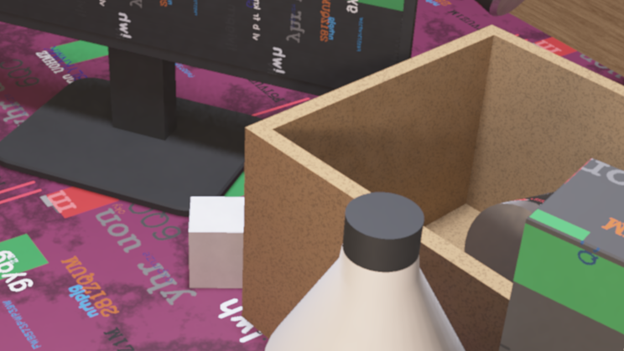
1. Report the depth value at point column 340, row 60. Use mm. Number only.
870
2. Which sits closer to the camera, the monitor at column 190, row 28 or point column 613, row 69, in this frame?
monitor at column 190, row 28
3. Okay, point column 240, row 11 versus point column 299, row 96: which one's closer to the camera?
point column 240, row 11
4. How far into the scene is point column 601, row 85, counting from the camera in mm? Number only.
794
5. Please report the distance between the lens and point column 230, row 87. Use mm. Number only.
1104
